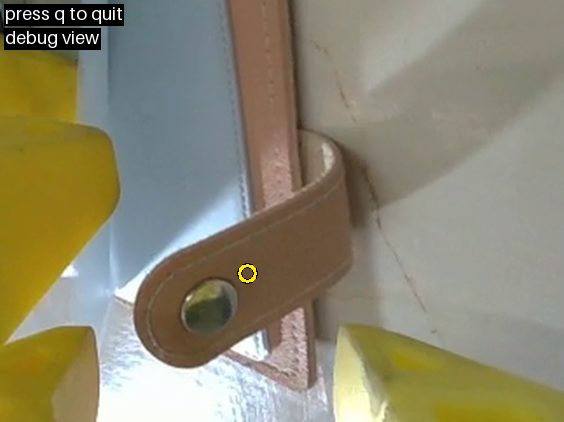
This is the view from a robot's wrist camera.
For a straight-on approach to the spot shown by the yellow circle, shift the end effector 5 mm right and 1 mm up.
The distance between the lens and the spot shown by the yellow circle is 108 mm.
